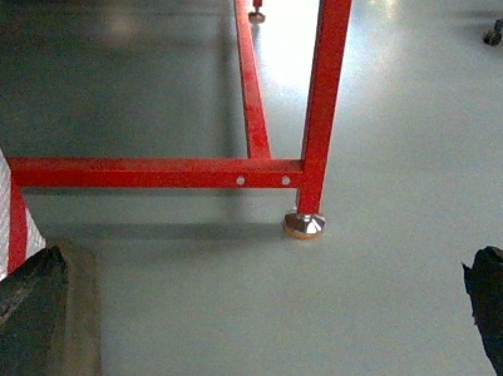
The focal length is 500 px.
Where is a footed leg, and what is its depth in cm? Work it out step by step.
Position in the image: (305, 224)
Edge pixels: (282, 224), (323, 228)
Span in the image = √((323 - 282)² + (228 - 224)²) = 41 px
Real span ≈ 7.8 cm
Distance = focal length · real span / span in the image = 500 · 7.8 / 41 = 95.1 cm
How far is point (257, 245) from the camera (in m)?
0.945
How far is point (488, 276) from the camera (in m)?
0.094
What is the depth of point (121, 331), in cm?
77.2
